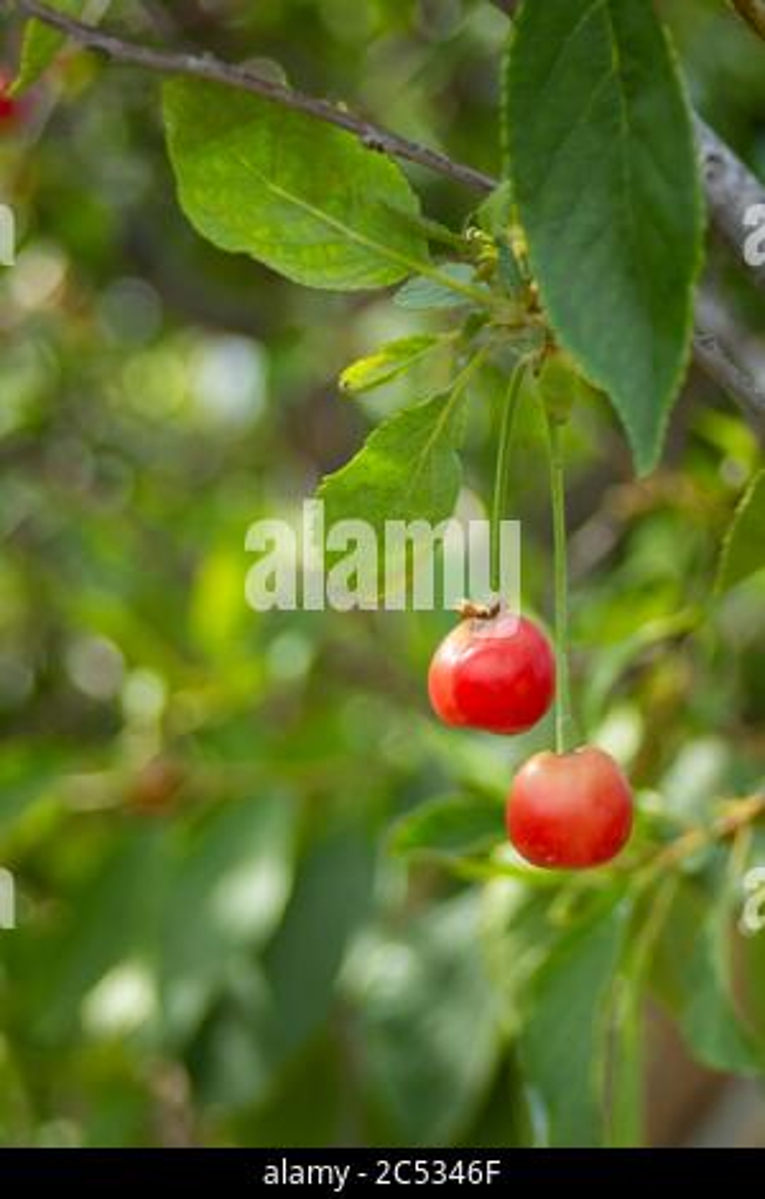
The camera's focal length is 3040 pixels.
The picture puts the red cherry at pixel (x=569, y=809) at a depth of 44.2 centimetres.
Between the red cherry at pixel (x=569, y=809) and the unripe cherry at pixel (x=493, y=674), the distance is 2.5 centimetres.
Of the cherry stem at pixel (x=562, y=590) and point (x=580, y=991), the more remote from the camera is point (x=580, y=991).
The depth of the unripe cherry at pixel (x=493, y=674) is 45.2 centimetres.
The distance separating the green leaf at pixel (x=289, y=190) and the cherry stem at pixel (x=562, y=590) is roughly 7.2 centimetres.
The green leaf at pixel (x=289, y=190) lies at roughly 44.9 centimetres from the camera.
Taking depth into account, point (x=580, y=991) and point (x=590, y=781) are 14.1 centimetres apart.
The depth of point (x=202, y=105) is 45.2 centimetres.
